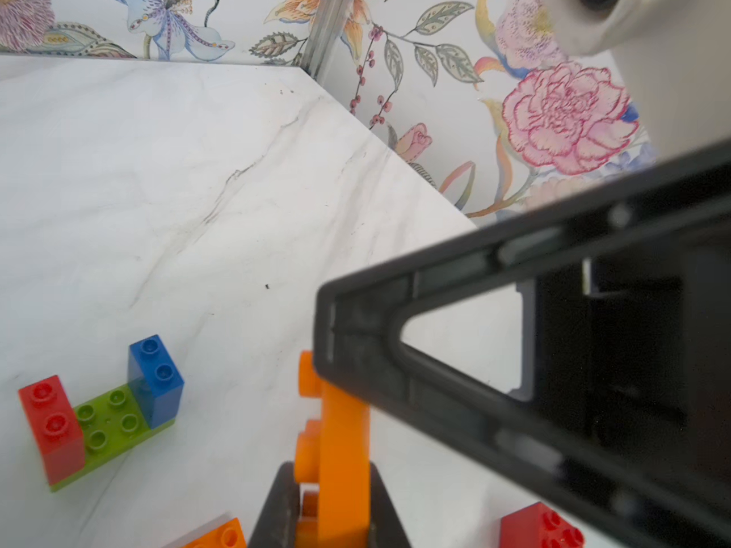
Q: Quick check: how far is the orange lego brick seen at column 339, row 456 from the blue brick seen at column 157, row 383 (centimetres)? Round it. Leave out the unit.
A: 15
Q: What is the depth value of the blue brick seen at column 157, row 383 (centimetres)? Round it. Leave out the unit.
A: 18
Q: What is the distance between the camera and point column 80, row 382 (centimetres)? Round it. Leave out the unit.
A: 21
Q: In the actual world, point column 80, row 382 is how far from point column 222, row 329 (centimetres)? Round it. Leave out the unit.
A: 9
Q: How far off is the orange lego brick seen at column 339, row 456 from whoever took this picture (centimetres)? Round it. Leave out the unit.
A: 7
Q: Quick one: depth of point column 244, row 465 (centimetres)? Round it. Leave out the unit.
A: 23
